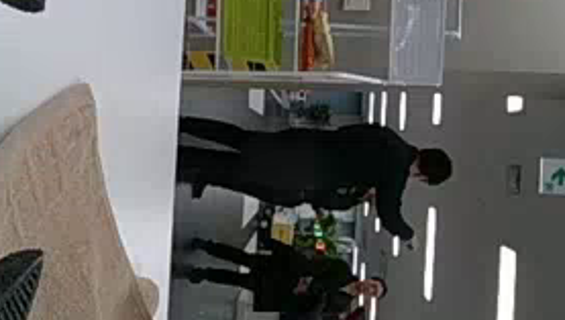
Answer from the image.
- Distance of the towel near (66, 225) relative to the surface at (461, 25)?
- Roughly 2.17 m.
- What depth would a depth sensor at the camera report for the towel near (66, 225)?
- Roughly 0.32 m.
- Give the depth of the surface at (504, 94) relative to the camera.
- Roughly 2.77 m.
- For this image, determine the depth of the surface at (547, 198).
- Roughly 3.59 m.
- The surface at (100, 100) and the surface at (515, 155): which of them is farther from the lens?
- The surface at (515, 155).
- The surface at (461, 25) vs the surface at (406, 47): how much deeper into the scene is the first?
- Roughly 0.41 m.
- If you measured straight from the surface at (547, 198) to the surface at (406, 47) with a ruler, what would you get?
- Roughly 2.50 m.
